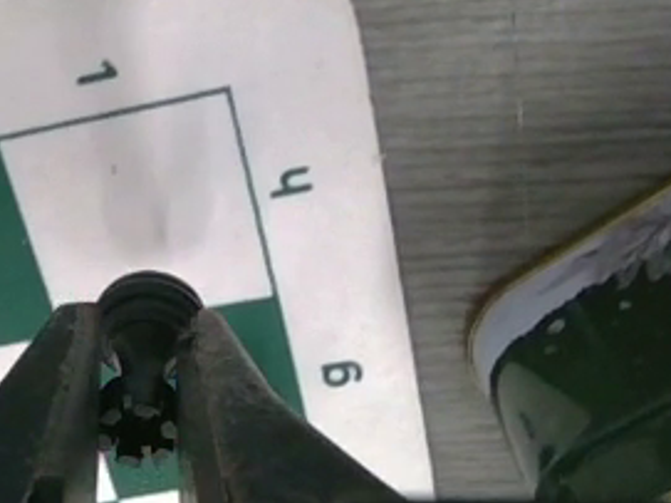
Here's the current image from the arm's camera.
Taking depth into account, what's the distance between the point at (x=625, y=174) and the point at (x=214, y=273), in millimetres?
67 mm
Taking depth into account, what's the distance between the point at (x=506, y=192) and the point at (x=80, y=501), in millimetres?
98 mm
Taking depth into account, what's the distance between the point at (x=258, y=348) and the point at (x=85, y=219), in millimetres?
38 mm
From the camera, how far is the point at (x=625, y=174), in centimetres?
17.9 cm
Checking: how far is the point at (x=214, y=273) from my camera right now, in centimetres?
17.8 cm
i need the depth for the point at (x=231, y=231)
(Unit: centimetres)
17.5 cm
